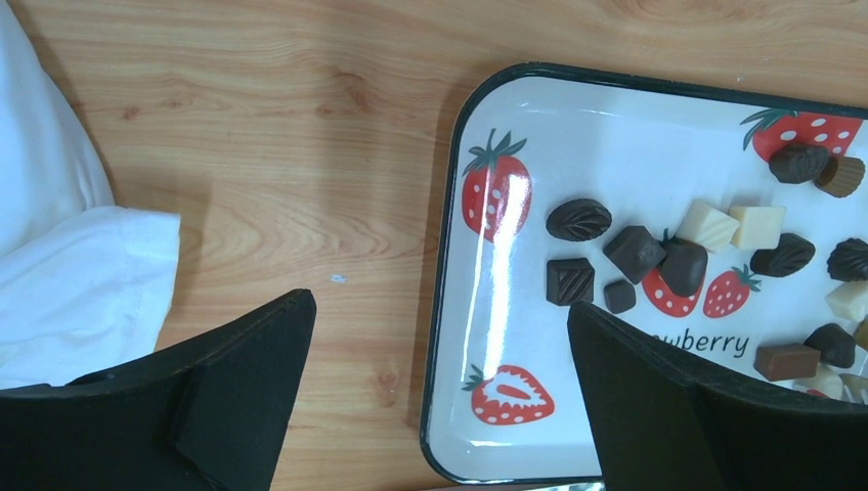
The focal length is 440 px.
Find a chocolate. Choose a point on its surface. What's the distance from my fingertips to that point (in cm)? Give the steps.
Where the fingertips would meet: at (439, 305), depth ~ 14.9 cm
Chocolate: at (579, 219), depth ~ 25.4 cm
Forward = object depth - fingertip depth = 25.4 - 14.9 = 10.5 cm
Right of the fingertips ~ 8.0 cm
Down from the fingertips ~ -3.6 cm
Straight-line distance = sqrt(forward**2 + right**2 + down**2) = sqrt(10.5**2 + 8.0**2 + (-3.6)**2) = 13.7 cm
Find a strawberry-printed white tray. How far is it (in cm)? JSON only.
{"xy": [643, 143], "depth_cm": 25.8}
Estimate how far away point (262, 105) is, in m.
0.230
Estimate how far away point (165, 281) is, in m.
0.218
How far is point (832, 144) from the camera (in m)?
0.274
